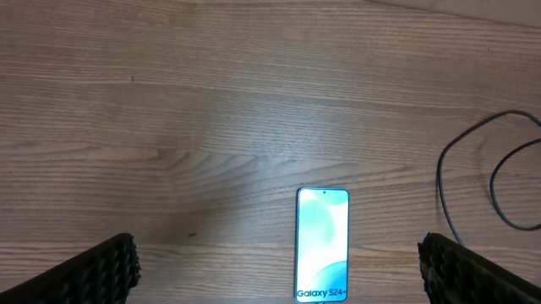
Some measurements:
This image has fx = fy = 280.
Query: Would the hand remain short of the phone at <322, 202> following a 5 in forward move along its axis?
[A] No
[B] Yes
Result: B
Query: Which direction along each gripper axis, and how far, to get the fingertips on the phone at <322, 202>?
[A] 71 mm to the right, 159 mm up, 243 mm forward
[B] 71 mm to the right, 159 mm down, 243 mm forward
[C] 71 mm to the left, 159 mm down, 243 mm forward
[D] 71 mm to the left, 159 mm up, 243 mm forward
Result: B
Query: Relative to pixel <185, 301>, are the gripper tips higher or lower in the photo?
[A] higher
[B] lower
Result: A
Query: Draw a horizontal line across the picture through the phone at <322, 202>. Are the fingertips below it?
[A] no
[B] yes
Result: B
